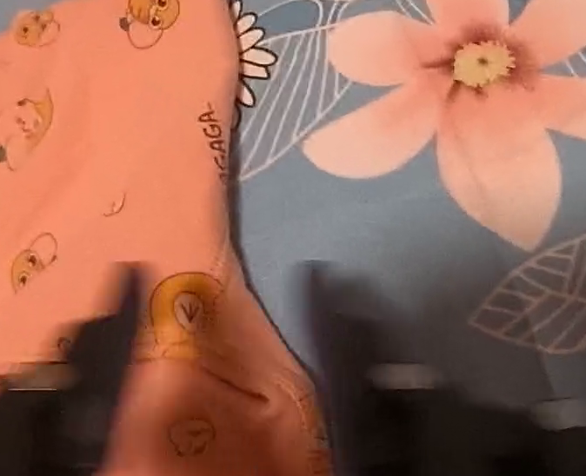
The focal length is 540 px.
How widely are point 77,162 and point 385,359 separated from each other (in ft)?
0.46

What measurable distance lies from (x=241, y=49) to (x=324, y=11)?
1.36 inches

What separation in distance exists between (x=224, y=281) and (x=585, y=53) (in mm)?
129

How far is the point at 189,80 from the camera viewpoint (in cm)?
18.3

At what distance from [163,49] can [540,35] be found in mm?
136

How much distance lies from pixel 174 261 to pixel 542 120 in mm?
116

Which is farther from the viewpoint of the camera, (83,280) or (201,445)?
(83,280)

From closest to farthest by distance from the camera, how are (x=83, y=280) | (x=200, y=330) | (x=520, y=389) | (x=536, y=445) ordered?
(x=536, y=445) < (x=520, y=389) < (x=200, y=330) < (x=83, y=280)

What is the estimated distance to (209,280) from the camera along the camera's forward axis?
0.499ft

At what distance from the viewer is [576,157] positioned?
0.14 metres

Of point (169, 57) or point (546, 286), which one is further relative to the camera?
point (169, 57)

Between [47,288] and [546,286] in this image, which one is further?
[47,288]

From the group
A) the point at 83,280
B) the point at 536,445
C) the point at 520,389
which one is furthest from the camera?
the point at 83,280

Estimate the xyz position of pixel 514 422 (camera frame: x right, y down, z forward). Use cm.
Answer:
(3.5, 3.0, 7.6)

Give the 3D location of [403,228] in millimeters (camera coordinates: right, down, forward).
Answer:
(31, -2, 148)

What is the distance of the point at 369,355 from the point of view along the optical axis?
9.5cm

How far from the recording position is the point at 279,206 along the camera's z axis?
16.4cm

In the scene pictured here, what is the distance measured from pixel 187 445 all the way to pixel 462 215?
0.321 feet

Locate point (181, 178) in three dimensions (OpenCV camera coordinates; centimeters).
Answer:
(-3.5, -1.8, 16.4)

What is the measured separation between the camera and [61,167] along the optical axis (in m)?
0.19

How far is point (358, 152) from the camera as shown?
16.1 centimetres

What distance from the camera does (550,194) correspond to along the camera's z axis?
135 millimetres

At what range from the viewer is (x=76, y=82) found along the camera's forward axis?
0.658ft
